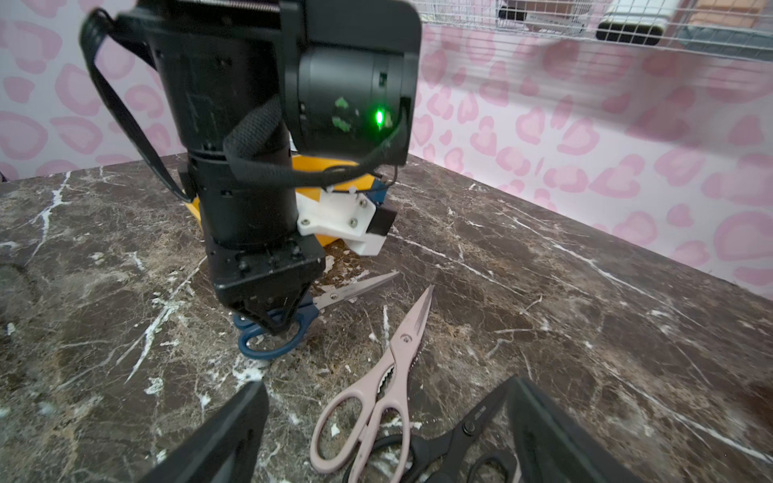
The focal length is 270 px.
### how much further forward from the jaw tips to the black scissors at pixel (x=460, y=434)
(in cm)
6.2 centimetres

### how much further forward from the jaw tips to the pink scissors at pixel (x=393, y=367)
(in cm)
10.7 centimetres

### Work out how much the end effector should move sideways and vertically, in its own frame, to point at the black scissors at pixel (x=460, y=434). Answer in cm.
5.8 centimetres to the right and 12.9 centimetres down

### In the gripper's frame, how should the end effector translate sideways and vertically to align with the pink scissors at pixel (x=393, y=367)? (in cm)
0.7 centimetres to the right and 11.4 centimetres down

